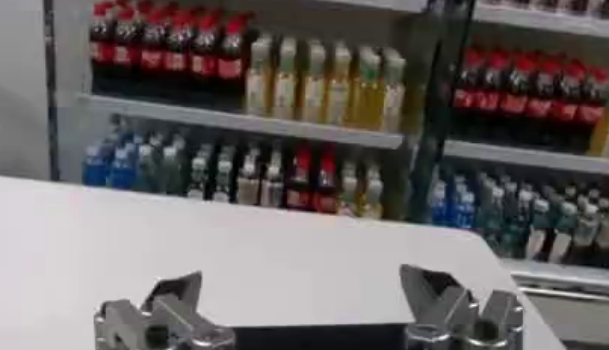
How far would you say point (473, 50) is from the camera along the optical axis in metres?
1.427

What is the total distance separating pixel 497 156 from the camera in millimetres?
1349

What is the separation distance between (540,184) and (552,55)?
399 millimetres

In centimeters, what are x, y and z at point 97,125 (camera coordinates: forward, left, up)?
(156.3, 65.5, 15.5)

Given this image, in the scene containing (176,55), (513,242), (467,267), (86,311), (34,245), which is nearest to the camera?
(86,311)

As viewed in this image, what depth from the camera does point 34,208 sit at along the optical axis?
56.9 cm

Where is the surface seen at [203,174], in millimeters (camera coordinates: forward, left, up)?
(1403, 286, 2)

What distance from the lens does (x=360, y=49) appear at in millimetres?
1389

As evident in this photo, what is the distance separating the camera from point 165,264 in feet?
1.648

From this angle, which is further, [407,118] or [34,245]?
[407,118]

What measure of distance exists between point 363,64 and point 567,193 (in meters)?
0.757

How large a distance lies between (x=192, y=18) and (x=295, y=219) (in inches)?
34.64

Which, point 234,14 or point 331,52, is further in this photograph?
point 234,14

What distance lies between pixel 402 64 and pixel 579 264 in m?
0.807

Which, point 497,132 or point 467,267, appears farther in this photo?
point 497,132

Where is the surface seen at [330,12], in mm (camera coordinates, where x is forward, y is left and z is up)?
(1601, -81, 518)

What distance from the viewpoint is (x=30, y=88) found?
75.42 inches

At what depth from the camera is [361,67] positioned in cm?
132.1

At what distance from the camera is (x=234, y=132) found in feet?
5.146

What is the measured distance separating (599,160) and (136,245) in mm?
1284

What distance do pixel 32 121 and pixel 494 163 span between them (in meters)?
1.734

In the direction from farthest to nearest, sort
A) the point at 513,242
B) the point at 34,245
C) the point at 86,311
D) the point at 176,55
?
the point at 513,242 → the point at 176,55 → the point at 34,245 → the point at 86,311

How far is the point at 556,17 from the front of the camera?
4.156 ft
